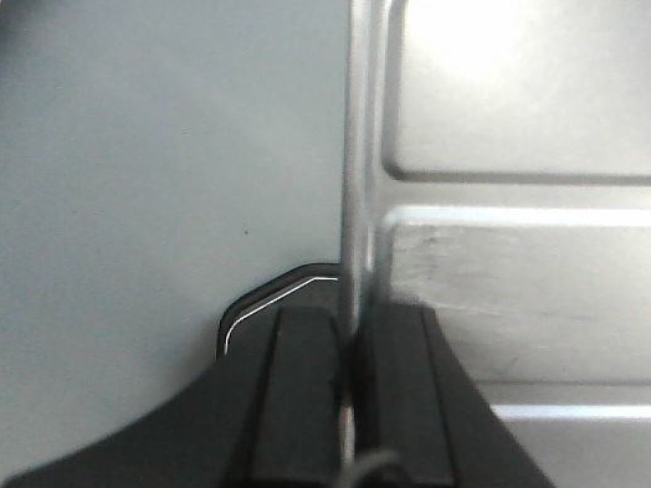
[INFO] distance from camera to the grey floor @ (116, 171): 0.95m
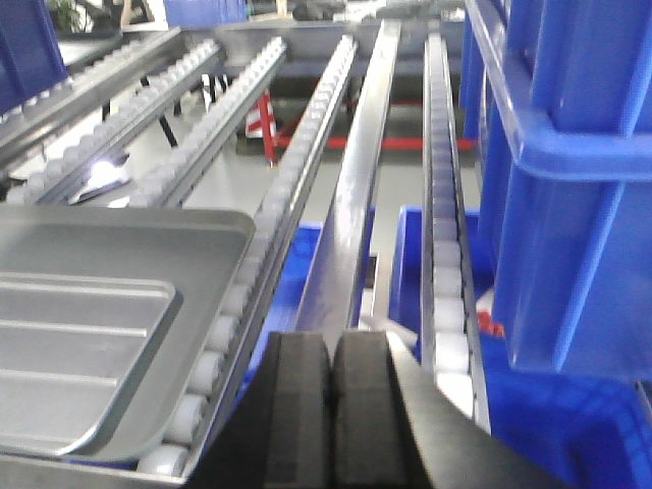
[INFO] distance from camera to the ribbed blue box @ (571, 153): 0.22m
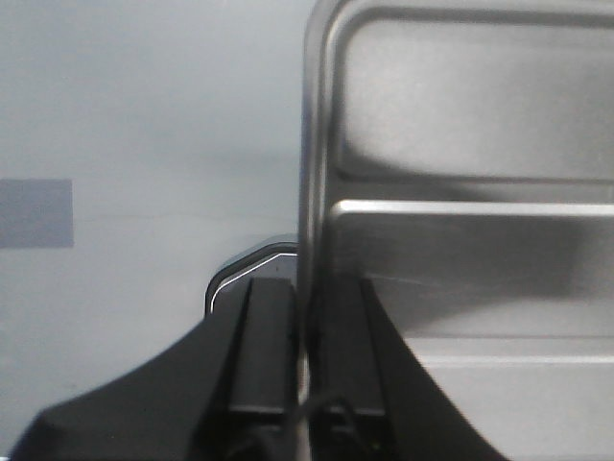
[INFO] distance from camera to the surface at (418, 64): 0.11m
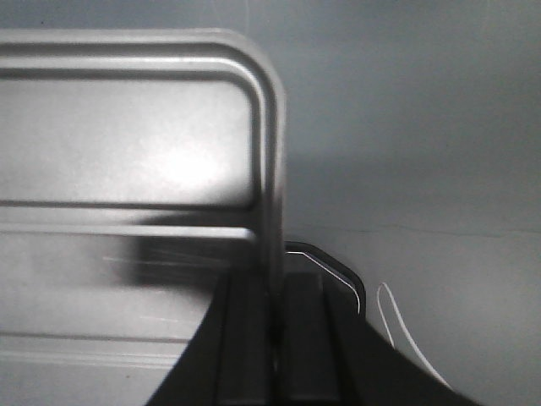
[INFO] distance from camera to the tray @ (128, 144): 0.13m
